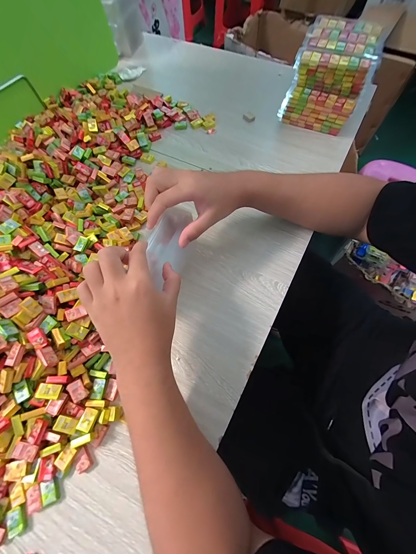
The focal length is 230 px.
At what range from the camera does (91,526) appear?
10.98 inches

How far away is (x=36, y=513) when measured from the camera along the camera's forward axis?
283mm

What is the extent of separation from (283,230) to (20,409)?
1.514 ft

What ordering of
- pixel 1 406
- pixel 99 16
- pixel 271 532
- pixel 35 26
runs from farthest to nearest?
pixel 35 26, pixel 99 16, pixel 271 532, pixel 1 406

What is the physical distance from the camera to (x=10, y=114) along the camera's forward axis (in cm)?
53.4

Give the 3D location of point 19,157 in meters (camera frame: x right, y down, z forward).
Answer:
(-0.339, -0.214, 0.420)

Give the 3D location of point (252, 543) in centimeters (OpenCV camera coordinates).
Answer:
(4.7, 28.3, 24.8)

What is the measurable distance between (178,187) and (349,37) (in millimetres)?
474

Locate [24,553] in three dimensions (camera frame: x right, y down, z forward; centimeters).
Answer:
(-21.2, 32.0, 27.1)

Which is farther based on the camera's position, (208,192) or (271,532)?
(271,532)

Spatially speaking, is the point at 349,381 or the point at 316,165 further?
the point at 316,165

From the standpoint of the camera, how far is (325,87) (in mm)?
460

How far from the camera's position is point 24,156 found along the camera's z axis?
16.48 inches

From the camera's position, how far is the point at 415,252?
1.090ft

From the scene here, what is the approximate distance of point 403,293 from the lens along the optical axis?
0.70 metres

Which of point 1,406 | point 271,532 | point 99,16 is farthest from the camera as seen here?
point 99,16

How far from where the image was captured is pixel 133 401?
235mm

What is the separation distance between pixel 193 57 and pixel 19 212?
712 mm

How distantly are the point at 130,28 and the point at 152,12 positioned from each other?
68.1 cm

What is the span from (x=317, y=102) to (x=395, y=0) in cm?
99.0

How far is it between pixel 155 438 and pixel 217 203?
0.28 meters

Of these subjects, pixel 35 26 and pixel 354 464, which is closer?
pixel 354 464

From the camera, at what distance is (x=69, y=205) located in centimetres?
42.9
